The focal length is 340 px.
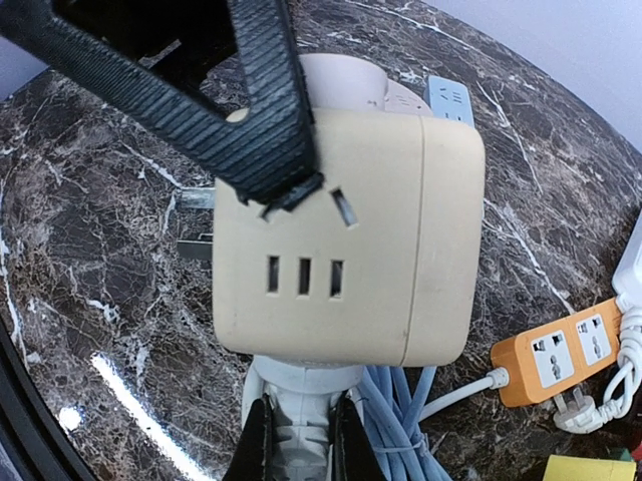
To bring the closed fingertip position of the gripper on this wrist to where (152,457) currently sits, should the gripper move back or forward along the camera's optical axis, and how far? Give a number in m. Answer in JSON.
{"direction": "forward", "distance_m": 0.074}

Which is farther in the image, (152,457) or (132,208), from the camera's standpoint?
(132,208)

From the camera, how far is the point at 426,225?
64 mm

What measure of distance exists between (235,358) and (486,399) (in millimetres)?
171

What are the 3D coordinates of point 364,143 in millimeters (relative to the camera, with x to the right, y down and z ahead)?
(10, -19, 63)

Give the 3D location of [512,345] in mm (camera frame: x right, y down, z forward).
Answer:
(129, 67, 189)

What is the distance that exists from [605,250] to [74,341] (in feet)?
1.561

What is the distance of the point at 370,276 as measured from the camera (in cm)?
6.6

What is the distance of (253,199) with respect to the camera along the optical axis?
65 mm

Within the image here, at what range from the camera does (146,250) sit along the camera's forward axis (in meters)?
0.232

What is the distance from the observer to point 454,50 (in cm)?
39.3

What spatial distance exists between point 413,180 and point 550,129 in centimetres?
40.6

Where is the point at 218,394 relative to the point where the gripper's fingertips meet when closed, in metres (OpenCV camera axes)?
(-0.058, 0.042, 0.098)

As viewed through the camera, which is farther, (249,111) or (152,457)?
(152,457)

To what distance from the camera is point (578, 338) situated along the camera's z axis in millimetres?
188

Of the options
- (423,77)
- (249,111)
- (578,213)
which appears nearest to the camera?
(249,111)

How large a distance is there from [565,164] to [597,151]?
0.097m

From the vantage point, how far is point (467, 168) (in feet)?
0.204

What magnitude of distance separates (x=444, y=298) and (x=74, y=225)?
11.03 inches

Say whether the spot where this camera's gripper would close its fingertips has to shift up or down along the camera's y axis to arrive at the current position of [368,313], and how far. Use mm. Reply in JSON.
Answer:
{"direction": "up", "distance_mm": 38}

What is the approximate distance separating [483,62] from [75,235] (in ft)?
1.680

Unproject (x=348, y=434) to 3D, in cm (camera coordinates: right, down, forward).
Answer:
(0.9, 4.6, 7.2)

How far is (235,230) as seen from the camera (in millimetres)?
68

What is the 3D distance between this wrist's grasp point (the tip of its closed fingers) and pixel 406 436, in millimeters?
108

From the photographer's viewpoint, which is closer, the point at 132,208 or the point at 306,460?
the point at 306,460

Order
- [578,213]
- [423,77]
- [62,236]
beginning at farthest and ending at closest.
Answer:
1. [423,77]
2. [578,213]
3. [62,236]

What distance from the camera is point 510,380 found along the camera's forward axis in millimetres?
188
